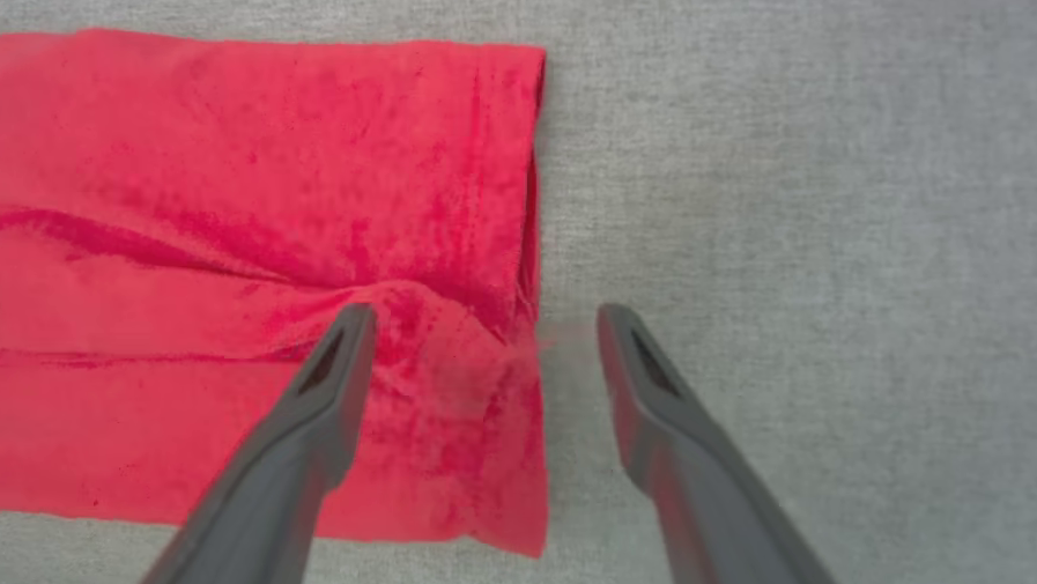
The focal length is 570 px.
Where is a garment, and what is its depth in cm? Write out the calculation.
Location: (95, 208)
Endpoints: (136, 519), (154, 36)
Size in the image = √((154 − 136)² + (519 − 36)²) = 483 px
True size ≈ 13.6 cm
Distance from the camera = focal length × true size / size in the image = 570 × 13.6 / 483 = 16.0 cm
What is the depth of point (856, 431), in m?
0.146
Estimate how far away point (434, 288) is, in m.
0.141
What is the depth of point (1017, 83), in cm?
13.7
